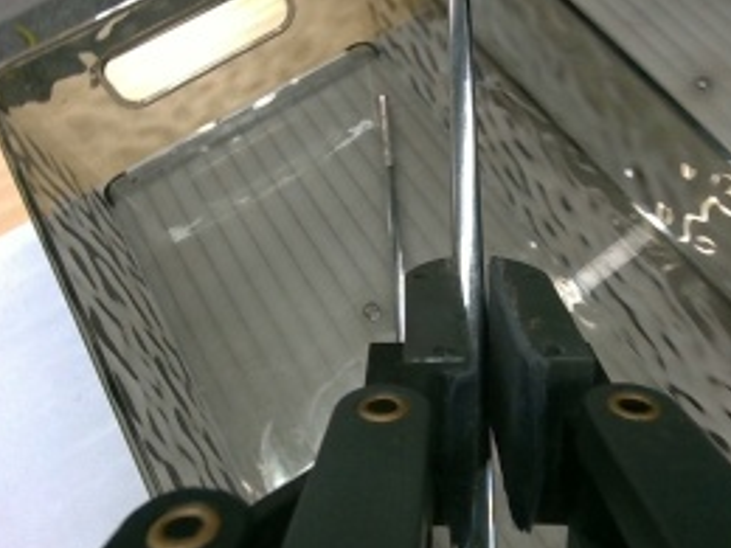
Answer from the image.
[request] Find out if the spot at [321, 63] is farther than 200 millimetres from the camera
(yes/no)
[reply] Yes
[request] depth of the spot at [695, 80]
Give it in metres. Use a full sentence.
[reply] In this image, the depth of the spot at [695, 80] is roughly 0.268 metres.
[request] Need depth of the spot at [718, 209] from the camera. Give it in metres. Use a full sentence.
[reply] The range from the camera to the spot at [718, 209] is 0.183 metres.
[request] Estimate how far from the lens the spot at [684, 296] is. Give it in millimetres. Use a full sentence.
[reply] Along the camera's viewing axis, the spot at [684, 296] is 170 millimetres out.
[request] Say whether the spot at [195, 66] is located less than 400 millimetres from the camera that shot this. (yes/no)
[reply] Yes
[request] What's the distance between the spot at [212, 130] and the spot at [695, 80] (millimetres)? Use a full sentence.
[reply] The spot at [212, 130] and the spot at [695, 80] are 229 millimetres apart.
